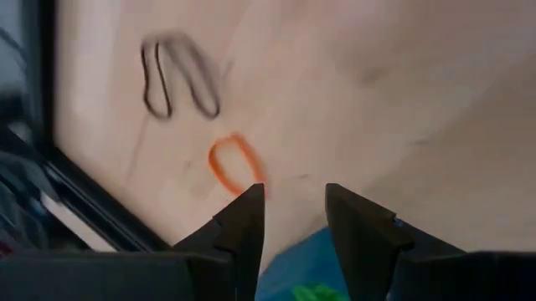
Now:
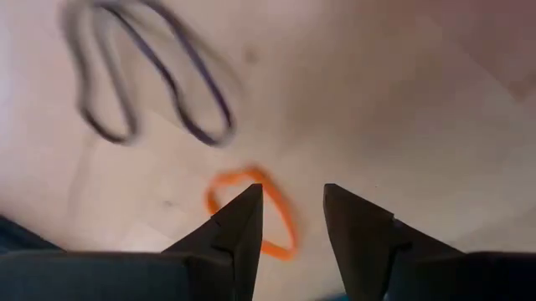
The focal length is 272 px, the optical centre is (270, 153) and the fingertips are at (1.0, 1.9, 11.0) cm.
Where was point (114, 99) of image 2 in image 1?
[161, 92]
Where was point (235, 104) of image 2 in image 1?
[222, 93]
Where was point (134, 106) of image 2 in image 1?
[171, 98]
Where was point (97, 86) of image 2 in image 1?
[152, 83]
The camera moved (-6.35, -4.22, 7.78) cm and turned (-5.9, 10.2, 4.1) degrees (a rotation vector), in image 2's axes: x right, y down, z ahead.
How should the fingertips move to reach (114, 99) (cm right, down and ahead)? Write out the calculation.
Match in image 1: (161, 92)
Lens distortion: small
With the camera's turn undone = (161, 92) rotated by (5.9, -10.2, -4.1) degrees = (89, 65)
Shift in y = 65 − 99 = -34 px
Pixels from centre = 65 − 153 = -88 px
Depth = (focal length × move down − pixels from centre × move ahead) / shift = (272 × (-4.22) − (-88) × 7.78) / (-34) = (-1147.84 − (-684.64)) / (-34) = -463.2 / (-34) = 13.6 cm
Right of the camera = (x − centre x) × depth / focal length = (114 − 270) × 13.6 / 272 = -7.8 cm
Down from the camera = (y − centre y) × depth / focal length = (99 − 153) × 13.6 / 272 = -2.7 cm
Offset = (right, down, depth) − fingertips = (-7.8, -2.7, 13.6) − (1.0, 1.9, 11.0) = (-8.8, -4.6, 2.6) cm
Between the fingers? no
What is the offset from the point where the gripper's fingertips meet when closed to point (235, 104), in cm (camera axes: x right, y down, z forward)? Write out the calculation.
Match in image 1: (222, 93)
Lens distortion: small
With the camera's turn undone = (222, 93) rotated by (5.9, -10.2, -4.1) degrees = (162, 65)
Shift in x = 162 − 235 = -73 px
Pixels from centre = 162 − 270 = -108 px
Depth = (focal length × move right − pixels from centre × move ahead) / shift = (272 × (-6.35) − (-108) × 7.78) / (-73) = (-1727.2 − (-840.24)) / (-73) = -886.96 / (-73) = 12.2 cm
Right of the camera = (x − centre x) × depth / focal length = (235 − 270) × 12.2 / 272 = -1.6 cm
Down from the camera = (y − centre y) × depth / focal length = (104 − 153) × 12.2 / 272 = -2.2 cm
Offset = (right, down, depth) − fingertips = (-1.6, -2.2, 12.2) − (1.0, 1.9, 11.0) = (-2.6, -4.1, 1.2) cm
Between the fingers? no
